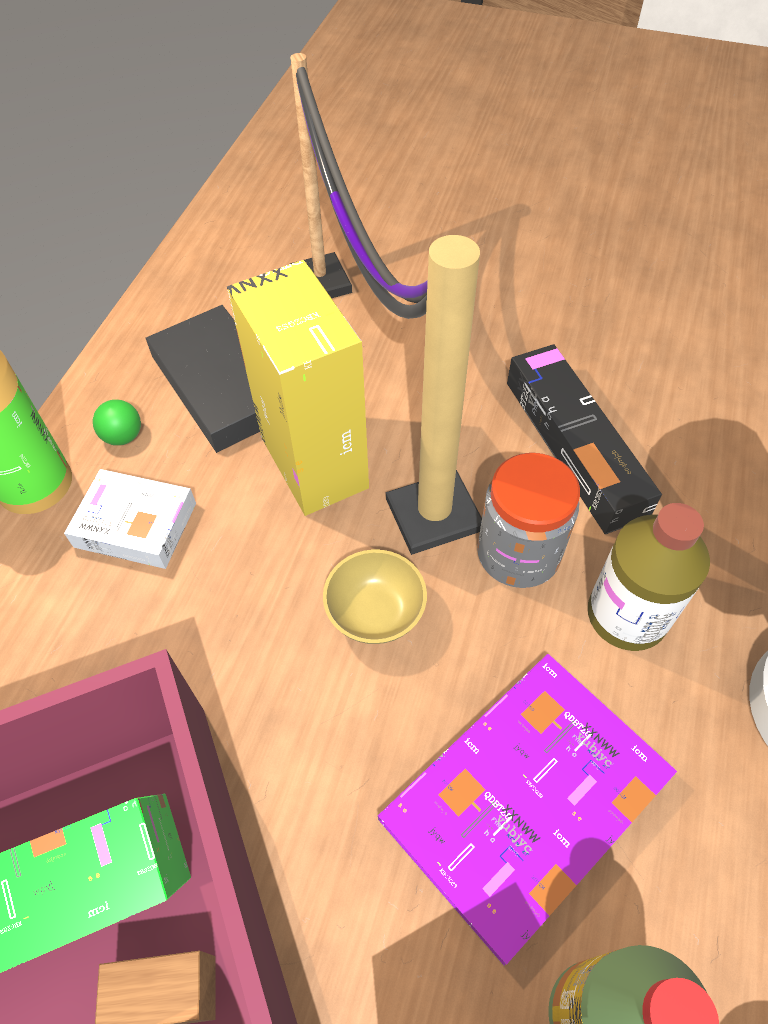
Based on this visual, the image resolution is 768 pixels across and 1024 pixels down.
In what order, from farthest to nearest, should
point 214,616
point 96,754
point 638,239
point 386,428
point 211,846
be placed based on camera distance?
point 638,239, point 386,428, point 214,616, point 96,754, point 211,846

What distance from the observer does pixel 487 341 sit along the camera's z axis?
2.677 ft

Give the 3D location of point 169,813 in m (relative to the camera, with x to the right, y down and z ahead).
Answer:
(-0.148, 0.208, 0.543)

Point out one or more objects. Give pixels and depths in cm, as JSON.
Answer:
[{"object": "bowl", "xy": [374, 596], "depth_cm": 65.4}]

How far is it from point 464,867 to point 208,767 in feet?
0.61

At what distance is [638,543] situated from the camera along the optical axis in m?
0.55

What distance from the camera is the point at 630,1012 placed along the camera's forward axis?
1.224ft

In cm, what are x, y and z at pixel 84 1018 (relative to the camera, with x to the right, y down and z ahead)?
(-18.9, 31.9, 49.7)

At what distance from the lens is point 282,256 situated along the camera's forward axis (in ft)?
2.92

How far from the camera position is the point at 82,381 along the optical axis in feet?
2.60

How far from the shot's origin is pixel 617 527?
0.69 metres

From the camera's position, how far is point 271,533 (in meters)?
0.69

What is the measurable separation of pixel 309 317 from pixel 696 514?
0.999ft

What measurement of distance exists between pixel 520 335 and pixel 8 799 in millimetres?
622

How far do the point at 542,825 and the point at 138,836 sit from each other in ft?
0.88

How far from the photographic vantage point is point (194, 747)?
474 millimetres

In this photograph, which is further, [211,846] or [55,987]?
[55,987]
